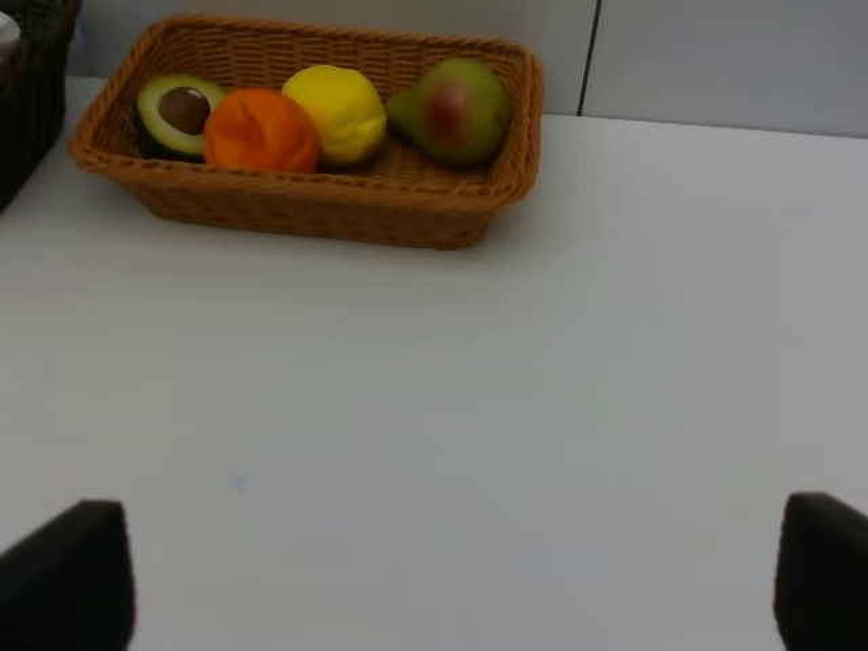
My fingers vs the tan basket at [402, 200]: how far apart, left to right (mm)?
20 mm left
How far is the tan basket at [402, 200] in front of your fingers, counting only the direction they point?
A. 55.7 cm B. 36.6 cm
B. 36.6 cm
